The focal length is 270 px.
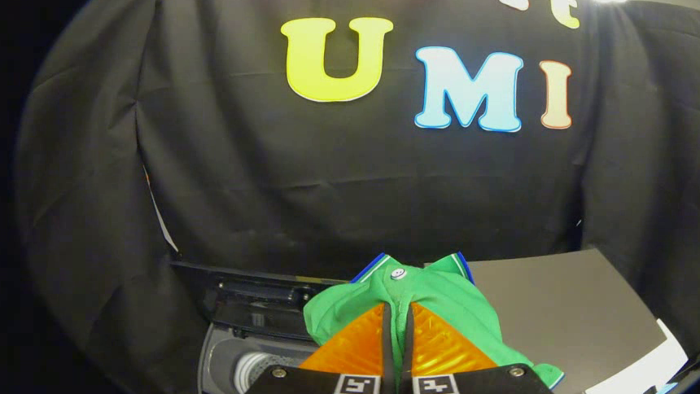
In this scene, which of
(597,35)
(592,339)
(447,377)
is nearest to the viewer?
(447,377)

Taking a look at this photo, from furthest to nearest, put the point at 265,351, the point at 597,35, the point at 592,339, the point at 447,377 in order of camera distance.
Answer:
the point at 597,35, the point at 265,351, the point at 592,339, the point at 447,377

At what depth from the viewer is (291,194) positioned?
2.750 ft

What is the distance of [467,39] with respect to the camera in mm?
640

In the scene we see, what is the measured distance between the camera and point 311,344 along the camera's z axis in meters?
0.473

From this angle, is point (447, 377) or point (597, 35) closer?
point (447, 377)

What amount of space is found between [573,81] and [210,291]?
132.6 cm

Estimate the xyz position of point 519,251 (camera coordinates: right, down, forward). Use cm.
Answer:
(72.6, 28.0, 96.9)

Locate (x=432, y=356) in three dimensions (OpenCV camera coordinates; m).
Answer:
(0.028, 0.071, 0.082)

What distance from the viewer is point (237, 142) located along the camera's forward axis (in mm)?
746

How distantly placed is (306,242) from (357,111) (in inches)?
20.35

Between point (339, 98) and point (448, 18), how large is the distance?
18.35 inches

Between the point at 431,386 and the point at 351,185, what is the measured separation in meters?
0.795

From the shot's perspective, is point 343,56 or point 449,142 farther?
point 449,142

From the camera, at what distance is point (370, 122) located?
780mm

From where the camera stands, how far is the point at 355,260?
948mm

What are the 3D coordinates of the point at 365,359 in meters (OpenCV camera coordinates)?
(0.002, 0.072, 0.086)

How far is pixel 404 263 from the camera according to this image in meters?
0.969

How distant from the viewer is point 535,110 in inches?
28.03

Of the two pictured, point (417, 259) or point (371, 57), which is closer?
point (371, 57)

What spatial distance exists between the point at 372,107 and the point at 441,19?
40.8 centimetres

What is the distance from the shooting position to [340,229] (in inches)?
35.39

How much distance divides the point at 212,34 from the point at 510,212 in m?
1.255
